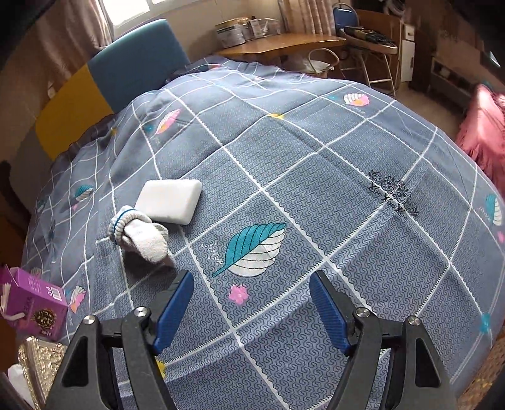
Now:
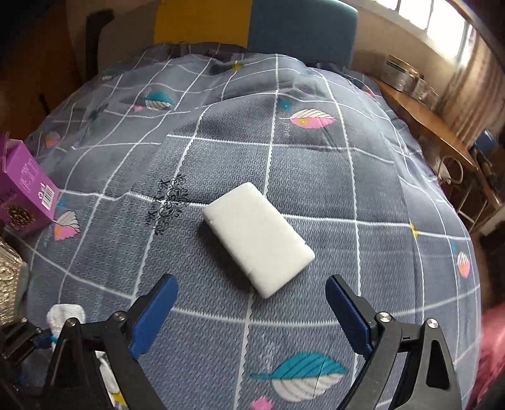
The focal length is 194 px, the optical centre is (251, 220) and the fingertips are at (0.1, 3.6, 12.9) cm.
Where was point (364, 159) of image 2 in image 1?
[210, 112]
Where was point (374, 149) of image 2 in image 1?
[216, 100]
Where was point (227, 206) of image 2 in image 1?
[141, 199]
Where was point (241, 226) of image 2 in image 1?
[153, 201]
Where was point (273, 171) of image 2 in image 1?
[159, 166]
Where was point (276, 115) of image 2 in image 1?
[147, 138]
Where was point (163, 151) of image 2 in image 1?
[101, 210]
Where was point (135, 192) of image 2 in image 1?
[99, 239]
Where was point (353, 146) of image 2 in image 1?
[199, 112]
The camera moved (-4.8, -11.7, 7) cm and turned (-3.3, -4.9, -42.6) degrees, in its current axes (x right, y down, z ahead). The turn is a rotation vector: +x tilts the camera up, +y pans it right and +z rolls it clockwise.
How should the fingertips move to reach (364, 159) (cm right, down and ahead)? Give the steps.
Same point in image 1: (210, 112)
Lens distortion: too large to triangulate
Depth by eye: about 22.3 cm
Right of the camera: about 15.4 cm
Down from the camera: about -8.4 cm
From the fingertips = (right, down, depth) - fingertips = (15.4, -8.4, 22.3) - (0.1, 3.6, 12.9) = (15.3, -12.0, 9.4) cm
Would closing now pinch that exact spot? no
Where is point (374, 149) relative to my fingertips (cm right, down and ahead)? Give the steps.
Same point in image 1: (216, 100)
Lens distortion: too large to triangulate
Depth by eye: about 23.3 cm
Right of the camera: about 18.5 cm
Down from the camera: about -10.6 cm
From the fingertips = (right, down, depth) - fingertips = (18.5, -10.6, 23.3) - (0.1, 3.6, 12.9) = (18.4, -14.2, 10.4) cm
Would closing now pinch that exact spot? no
